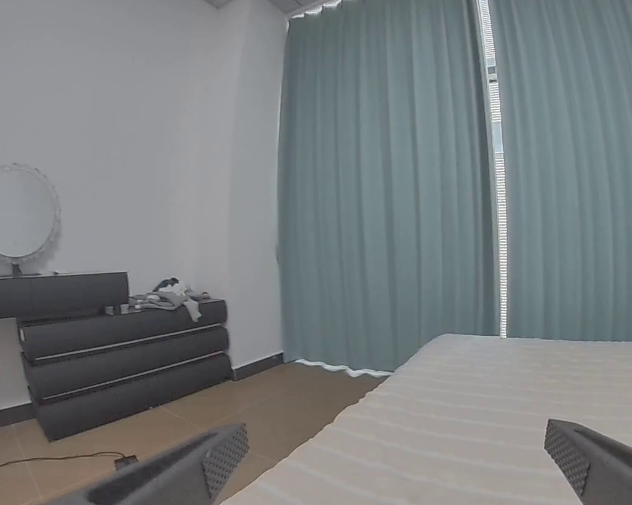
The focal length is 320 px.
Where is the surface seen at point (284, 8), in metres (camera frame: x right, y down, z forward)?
(-0.372, -2.077, 2.420)

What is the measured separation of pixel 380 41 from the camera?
6.654ft

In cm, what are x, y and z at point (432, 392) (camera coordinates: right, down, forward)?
(31.6, 39.7, 80.6)

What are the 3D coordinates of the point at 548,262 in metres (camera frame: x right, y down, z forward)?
(1.242, 0.042, 1.433)

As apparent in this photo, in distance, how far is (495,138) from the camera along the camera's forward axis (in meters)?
1.590

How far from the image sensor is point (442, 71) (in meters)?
1.762

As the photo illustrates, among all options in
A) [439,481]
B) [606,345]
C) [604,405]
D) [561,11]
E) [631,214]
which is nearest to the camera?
[439,481]

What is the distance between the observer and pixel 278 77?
2453mm

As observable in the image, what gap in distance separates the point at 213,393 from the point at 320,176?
5.268ft

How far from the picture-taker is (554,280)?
1.412 m

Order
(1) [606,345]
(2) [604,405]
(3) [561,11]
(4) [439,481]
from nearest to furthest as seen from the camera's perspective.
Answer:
(4) [439,481] < (2) [604,405] < (1) [606,345] < (3) [561,11]

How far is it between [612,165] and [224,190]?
92.11 inches

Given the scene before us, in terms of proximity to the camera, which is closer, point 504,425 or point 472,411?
point 504,425

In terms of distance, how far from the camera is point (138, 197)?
6.541 feet

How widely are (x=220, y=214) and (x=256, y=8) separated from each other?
1.656m

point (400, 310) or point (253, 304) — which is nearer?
point (400, 310)

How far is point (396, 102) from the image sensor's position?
6.398 feet

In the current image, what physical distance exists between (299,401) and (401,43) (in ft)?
7.859

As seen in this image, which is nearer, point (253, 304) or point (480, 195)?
point (480, 195)

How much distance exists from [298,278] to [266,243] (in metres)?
0.346

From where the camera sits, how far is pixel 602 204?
49.41 inches

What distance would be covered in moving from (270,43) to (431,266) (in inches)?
84.50

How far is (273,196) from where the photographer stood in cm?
244.0
